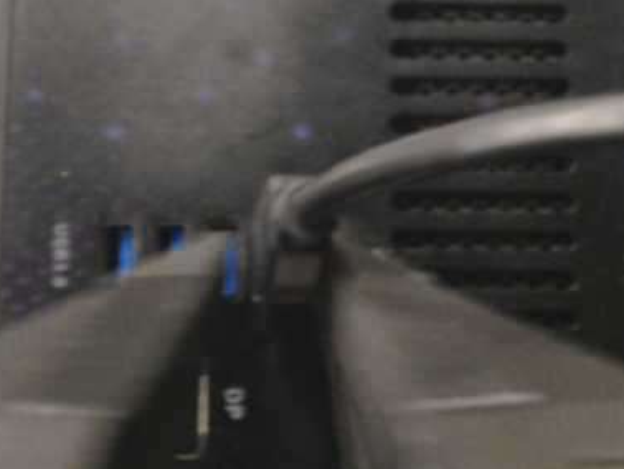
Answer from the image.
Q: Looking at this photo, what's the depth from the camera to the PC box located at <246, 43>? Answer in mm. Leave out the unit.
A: 170
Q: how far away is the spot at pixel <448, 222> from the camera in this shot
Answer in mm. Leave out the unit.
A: 169
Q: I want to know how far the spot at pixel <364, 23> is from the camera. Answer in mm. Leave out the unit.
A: 172
